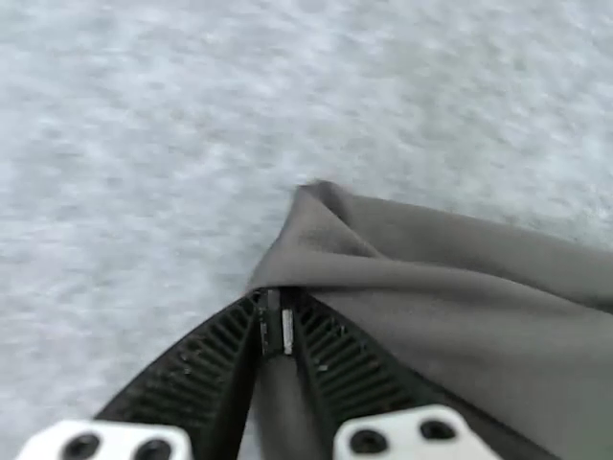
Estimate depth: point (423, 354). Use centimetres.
roughly 13.0 cm
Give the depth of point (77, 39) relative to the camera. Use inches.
roughly 5.3 in
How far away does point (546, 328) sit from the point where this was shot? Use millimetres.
roughly 130 mm
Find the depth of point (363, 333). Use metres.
roughly 0.104 m
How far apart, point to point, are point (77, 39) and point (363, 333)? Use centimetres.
roughly 12.1 cm
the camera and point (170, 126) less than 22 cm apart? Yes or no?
yes
